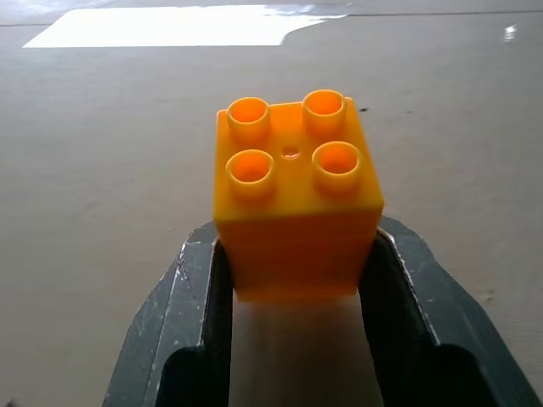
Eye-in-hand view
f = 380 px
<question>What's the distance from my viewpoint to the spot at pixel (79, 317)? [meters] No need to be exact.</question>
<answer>Looks like 0.10 m.</answer>
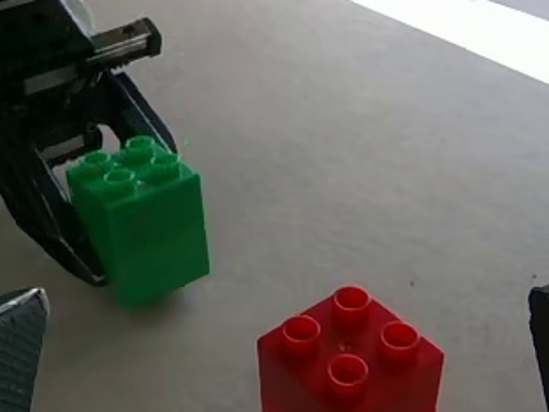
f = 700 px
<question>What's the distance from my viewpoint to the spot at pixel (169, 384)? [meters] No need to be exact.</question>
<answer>Looks like 0.20 m.</answer>
